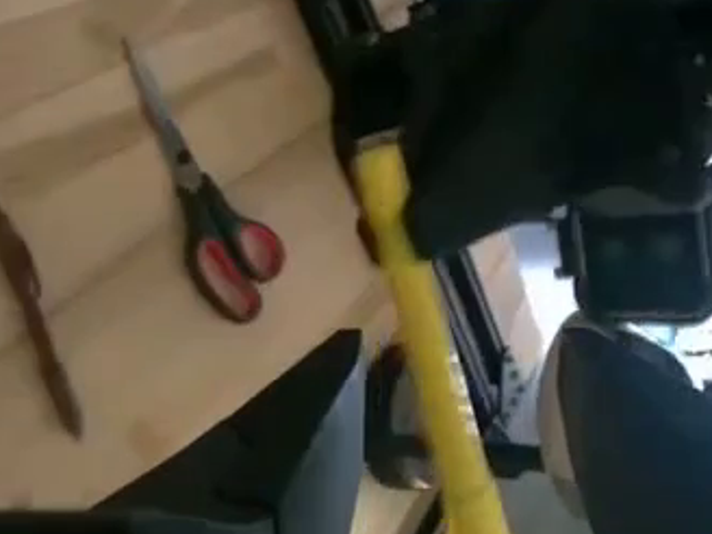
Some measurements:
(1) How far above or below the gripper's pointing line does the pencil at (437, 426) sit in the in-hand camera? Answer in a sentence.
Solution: The pencil at (437, 426) is 3 cm down.
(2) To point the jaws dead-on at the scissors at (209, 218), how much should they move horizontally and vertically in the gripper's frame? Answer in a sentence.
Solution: Move the gripper 14 cm left and 9 cm down.
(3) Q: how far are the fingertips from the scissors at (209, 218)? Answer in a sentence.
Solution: Distance is 38 cm.
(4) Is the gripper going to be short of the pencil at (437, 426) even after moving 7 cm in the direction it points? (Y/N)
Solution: N
